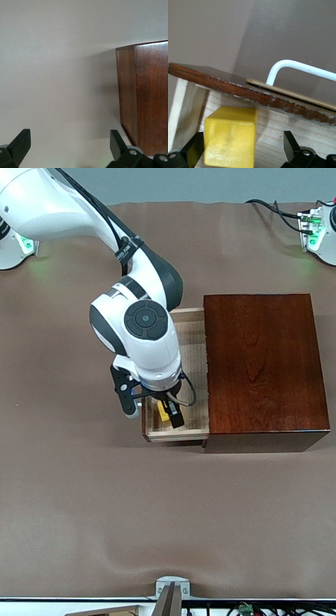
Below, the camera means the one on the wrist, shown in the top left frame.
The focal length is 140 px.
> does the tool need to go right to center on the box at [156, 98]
yes
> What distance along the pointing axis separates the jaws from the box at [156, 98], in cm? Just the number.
21.3
